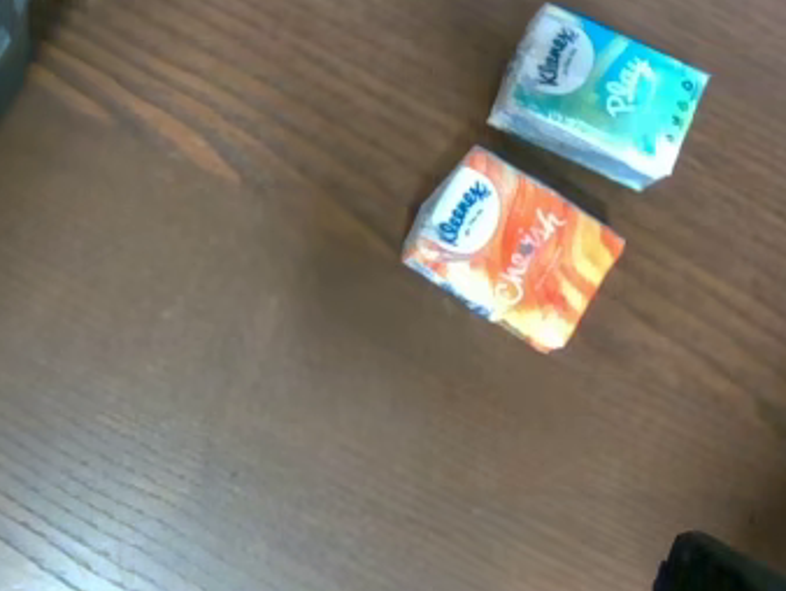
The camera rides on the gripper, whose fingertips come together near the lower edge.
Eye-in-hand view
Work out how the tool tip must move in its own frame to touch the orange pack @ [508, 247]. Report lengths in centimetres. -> right 8.7 cm; down 3.7 cm; forward 20.9 cm
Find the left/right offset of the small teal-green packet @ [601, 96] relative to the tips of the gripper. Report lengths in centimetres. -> right 12.7 cm
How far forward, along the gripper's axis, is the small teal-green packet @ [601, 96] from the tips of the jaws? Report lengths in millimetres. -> approx. 243 mm
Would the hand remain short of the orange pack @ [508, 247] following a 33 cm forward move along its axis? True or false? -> false
